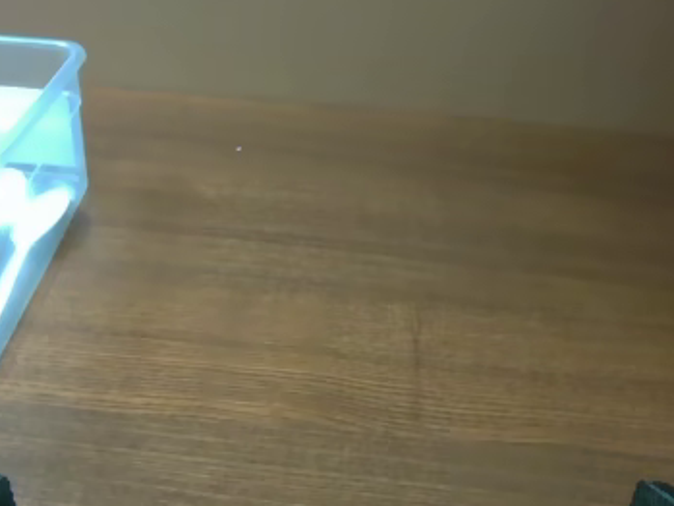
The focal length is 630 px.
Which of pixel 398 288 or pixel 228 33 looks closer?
pixel 398 288

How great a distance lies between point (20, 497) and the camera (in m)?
0.25

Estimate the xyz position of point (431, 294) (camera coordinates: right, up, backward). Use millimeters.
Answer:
(59, -26, -391)

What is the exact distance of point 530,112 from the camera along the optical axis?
0.62m

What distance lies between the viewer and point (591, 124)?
2.072ft

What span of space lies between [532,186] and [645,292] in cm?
13.8

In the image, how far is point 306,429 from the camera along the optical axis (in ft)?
0.97

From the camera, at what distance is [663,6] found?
0.56m

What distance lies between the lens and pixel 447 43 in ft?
1.92

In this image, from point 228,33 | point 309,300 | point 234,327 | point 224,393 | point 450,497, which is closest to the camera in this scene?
point 450,497

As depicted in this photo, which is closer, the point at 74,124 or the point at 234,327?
the point at 234,327

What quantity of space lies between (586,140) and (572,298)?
259mm

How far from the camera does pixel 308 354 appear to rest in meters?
0.34

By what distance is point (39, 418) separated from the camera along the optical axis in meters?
0.29

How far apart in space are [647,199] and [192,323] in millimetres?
390

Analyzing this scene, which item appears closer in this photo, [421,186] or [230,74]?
[421,186]

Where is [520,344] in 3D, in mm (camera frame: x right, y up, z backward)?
(106, -53, -363)

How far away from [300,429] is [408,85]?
40.5 cm

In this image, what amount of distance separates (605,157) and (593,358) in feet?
0.93

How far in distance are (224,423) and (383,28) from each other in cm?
41.1

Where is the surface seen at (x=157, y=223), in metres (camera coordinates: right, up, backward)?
(-0.122, 0.020, -0.424)

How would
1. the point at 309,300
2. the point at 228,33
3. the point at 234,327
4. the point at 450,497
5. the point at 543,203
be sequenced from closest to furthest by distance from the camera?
the point at 450,497
the point at 234,327
the point at 309,300
the point at 543,203
the point at 228,33

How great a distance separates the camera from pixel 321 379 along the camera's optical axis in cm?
32.4
